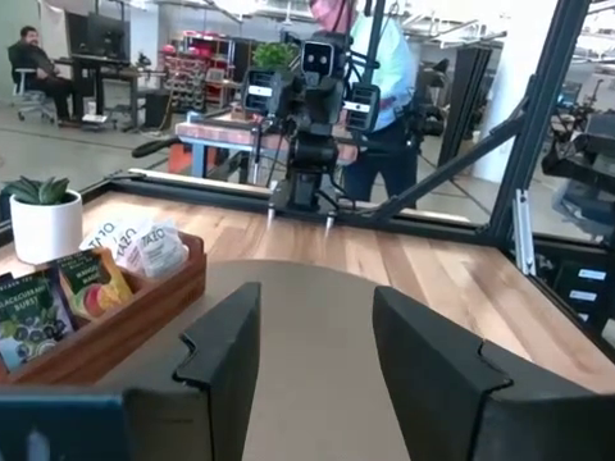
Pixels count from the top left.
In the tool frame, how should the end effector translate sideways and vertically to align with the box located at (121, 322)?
left by 14.8 cm, down by 12.7 cm
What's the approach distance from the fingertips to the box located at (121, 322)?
about 19.6 cm
